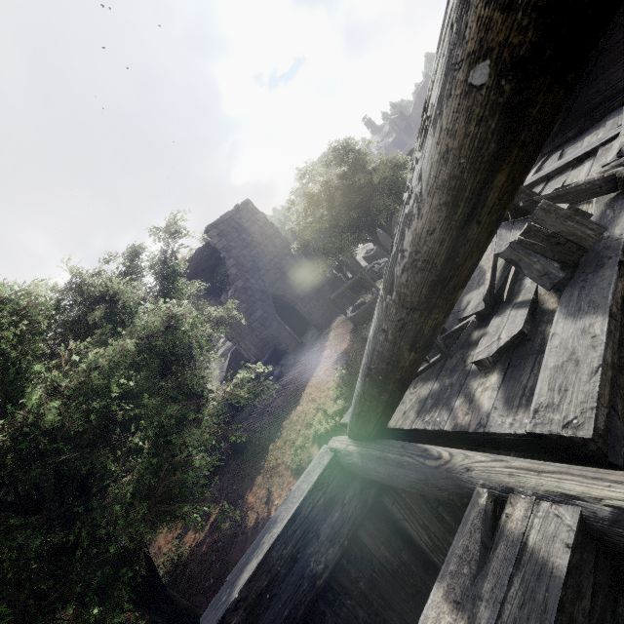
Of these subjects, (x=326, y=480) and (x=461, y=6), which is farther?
(x=326, y=480)

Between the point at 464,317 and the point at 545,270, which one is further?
the point at 464,317

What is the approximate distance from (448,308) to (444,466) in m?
1.48

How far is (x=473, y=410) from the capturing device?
112 inches

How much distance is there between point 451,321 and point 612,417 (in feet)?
8.10

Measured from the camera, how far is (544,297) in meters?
3.39

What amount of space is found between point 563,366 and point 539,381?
20cm

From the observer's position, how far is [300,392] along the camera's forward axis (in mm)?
11977

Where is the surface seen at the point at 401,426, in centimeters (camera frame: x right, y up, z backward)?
(98, -126, -343)

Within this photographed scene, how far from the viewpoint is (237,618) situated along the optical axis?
2912 millimetres

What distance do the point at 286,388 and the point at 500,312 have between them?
11.0 metres

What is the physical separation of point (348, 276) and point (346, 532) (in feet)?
111

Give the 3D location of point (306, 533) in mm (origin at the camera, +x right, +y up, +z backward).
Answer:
(-58, -2406, -3385)

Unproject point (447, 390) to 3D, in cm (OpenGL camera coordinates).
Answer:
(145, -84, -335)

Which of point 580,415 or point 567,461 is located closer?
point 580,415

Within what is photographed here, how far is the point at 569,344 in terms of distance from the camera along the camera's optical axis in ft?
8.16

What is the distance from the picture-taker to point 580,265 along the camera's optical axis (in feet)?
10.5

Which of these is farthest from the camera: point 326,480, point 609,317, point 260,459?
point 260,459

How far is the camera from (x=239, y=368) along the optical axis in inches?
1296

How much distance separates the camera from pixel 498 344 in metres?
2.86

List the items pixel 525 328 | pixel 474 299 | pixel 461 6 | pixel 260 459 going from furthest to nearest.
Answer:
pixel 260 459 > pixel 474 299 > pixel 525 328 > pixel 461 6

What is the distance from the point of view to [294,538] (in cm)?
332

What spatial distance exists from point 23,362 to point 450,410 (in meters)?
5.82
